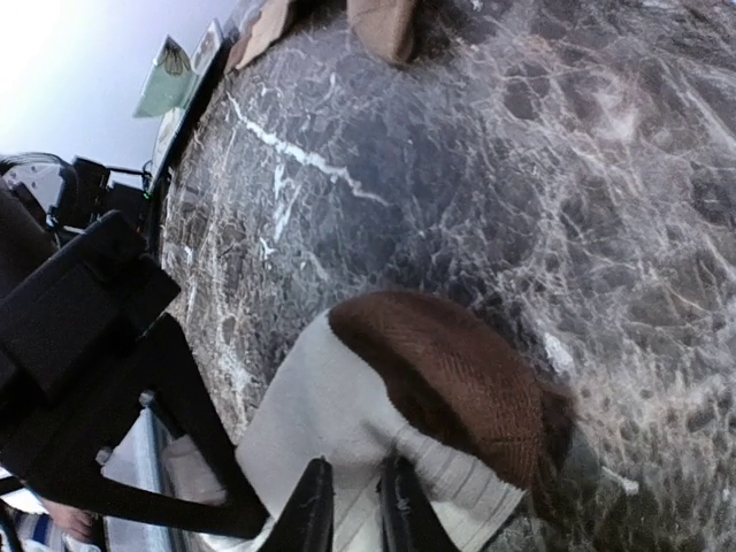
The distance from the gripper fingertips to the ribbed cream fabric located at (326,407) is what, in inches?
1.0 inches
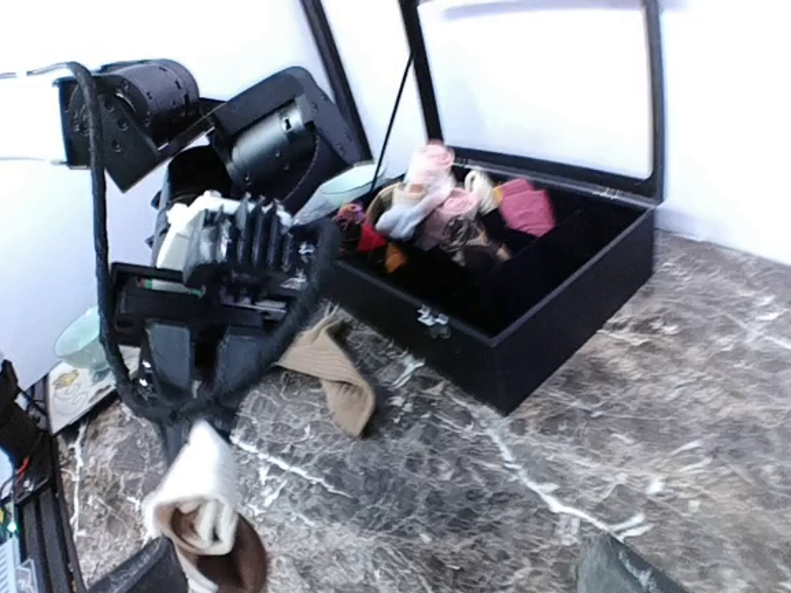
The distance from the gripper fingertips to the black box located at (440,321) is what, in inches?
10.5 inches
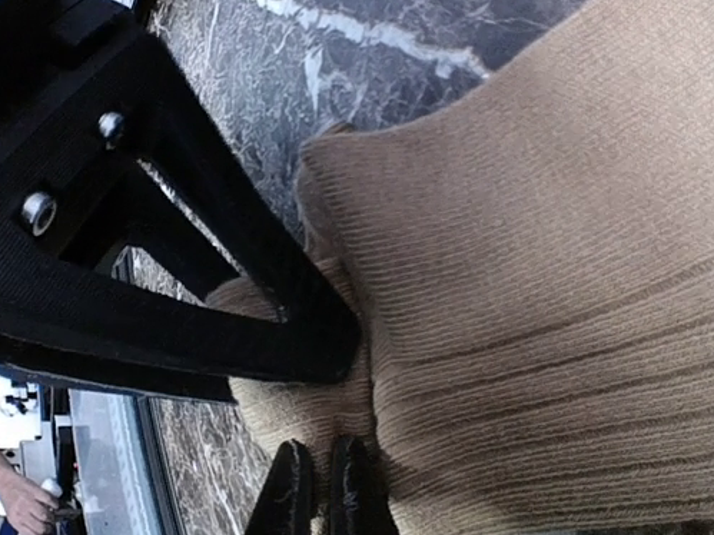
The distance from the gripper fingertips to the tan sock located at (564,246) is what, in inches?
2.6 inches
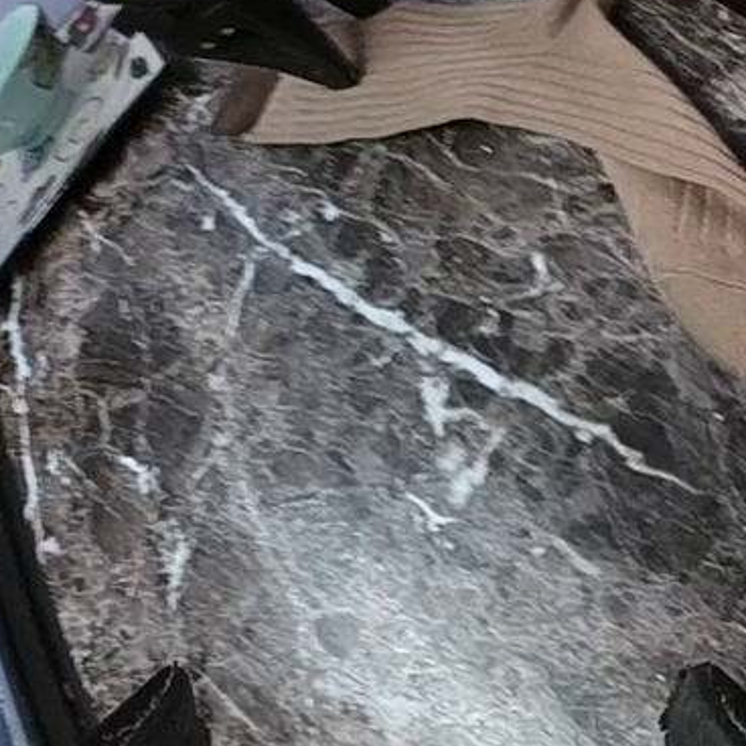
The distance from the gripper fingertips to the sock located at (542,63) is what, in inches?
8.7 inches
